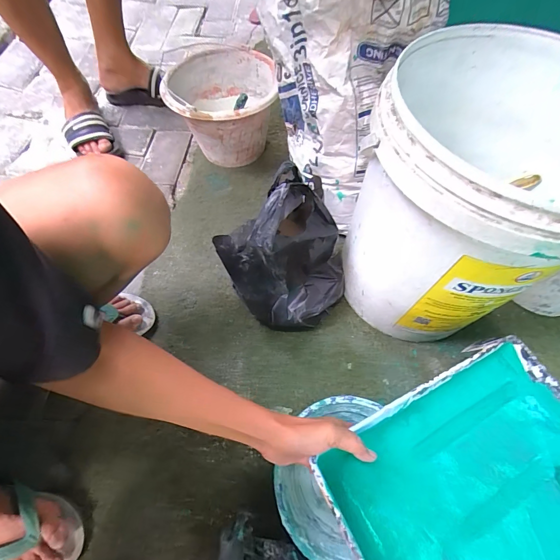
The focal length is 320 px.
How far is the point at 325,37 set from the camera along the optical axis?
424 millimetres

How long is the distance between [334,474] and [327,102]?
1.672 feet

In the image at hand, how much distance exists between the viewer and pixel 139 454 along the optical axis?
493mm

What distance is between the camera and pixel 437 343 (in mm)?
585

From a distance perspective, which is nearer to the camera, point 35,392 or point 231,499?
point 231,499

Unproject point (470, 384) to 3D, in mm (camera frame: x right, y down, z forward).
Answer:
(260, 143, 443)

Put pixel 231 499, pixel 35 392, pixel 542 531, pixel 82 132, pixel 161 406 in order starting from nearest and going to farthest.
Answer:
1. pixel 161 406
2. pixel 542 531
3. pixel 231 499
4. pixel 35 392
5. pixel 82 132

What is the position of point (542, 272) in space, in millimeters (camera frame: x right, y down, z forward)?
(290, -8, 359)

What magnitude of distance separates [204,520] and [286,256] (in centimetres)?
39.0

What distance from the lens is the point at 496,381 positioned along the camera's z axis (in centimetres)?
44.6

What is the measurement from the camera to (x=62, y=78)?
769 mm

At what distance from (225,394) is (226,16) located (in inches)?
54.79

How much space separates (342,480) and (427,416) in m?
0.134

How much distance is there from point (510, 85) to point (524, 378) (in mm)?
410

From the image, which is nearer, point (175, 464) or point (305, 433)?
point (305, 433)

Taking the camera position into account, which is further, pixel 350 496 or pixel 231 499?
pixel 231 499

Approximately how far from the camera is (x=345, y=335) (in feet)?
1.935

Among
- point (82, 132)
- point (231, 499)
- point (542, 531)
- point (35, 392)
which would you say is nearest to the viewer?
point (542, 531)

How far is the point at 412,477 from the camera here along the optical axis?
39.4cm

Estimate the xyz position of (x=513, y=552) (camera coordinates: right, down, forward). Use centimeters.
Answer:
(25.0, 29.2, 34.8)

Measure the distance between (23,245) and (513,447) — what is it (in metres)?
0.555

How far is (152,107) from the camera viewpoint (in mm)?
924

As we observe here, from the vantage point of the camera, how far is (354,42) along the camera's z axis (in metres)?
0.433
